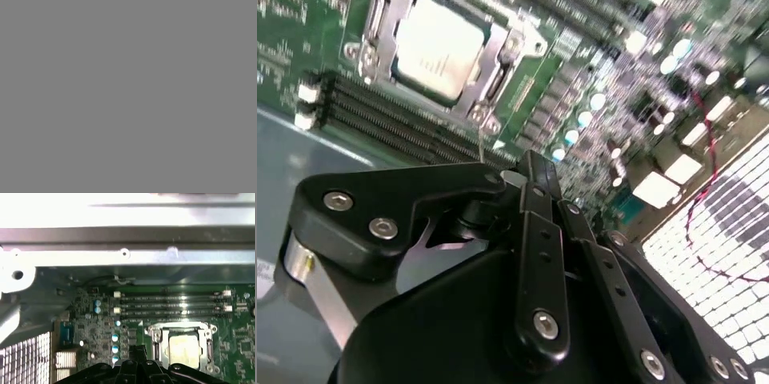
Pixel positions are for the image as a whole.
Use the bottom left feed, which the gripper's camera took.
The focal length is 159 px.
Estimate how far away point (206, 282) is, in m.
0.217
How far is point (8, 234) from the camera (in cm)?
7.2
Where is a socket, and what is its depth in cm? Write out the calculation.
Position in the image: (183, 345)
Endpoints: (152, 349), (213, 347)
Span in pixels = √((213 - 152)² + (349 - 347)²) = 61 px
Physical span ≈ 8.4 cm
Distance = focal length · physical span / span in pixels = 159 · 8.4 / 61 = 21.9 cm
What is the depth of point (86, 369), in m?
0.103
